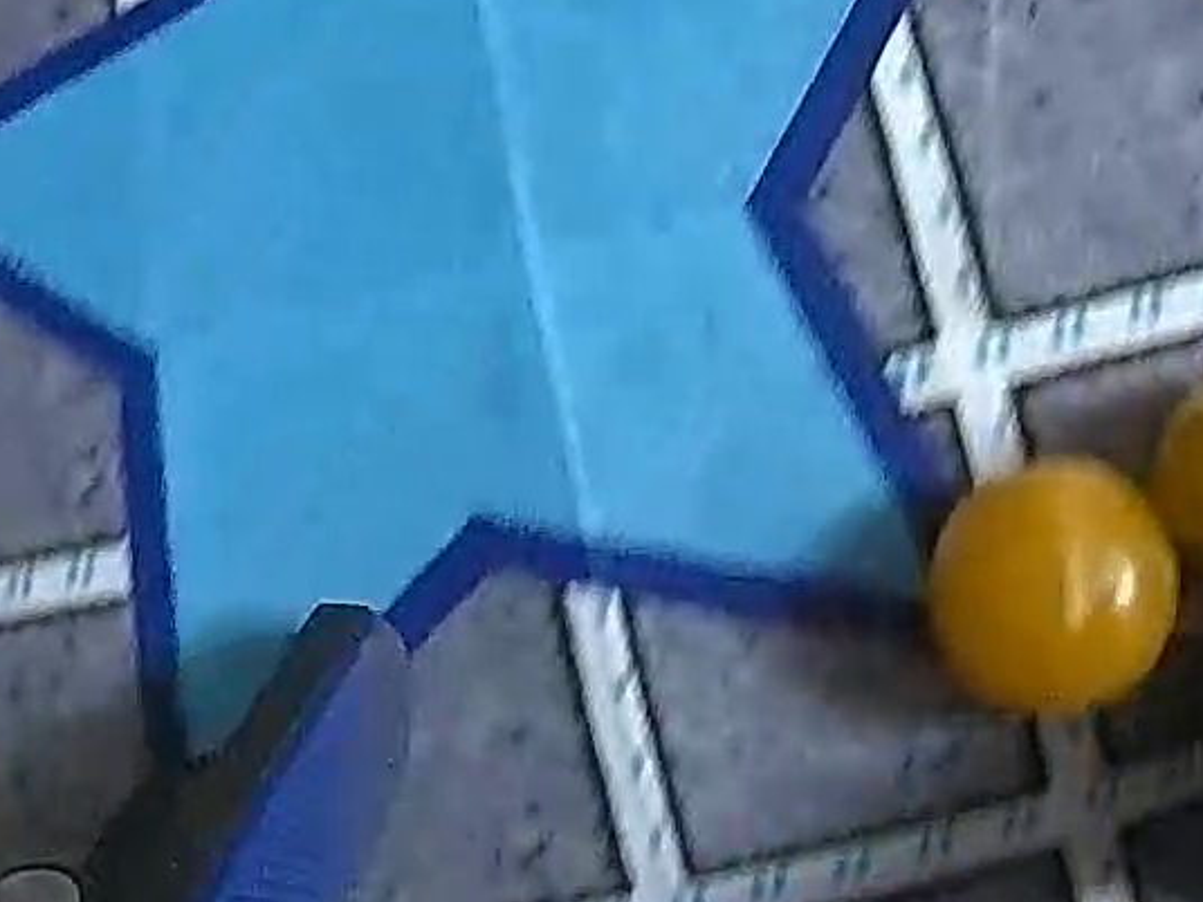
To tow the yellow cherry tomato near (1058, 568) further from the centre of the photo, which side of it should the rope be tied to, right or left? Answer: right
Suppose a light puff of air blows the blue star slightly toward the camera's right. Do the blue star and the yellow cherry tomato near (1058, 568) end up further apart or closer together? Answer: closer together
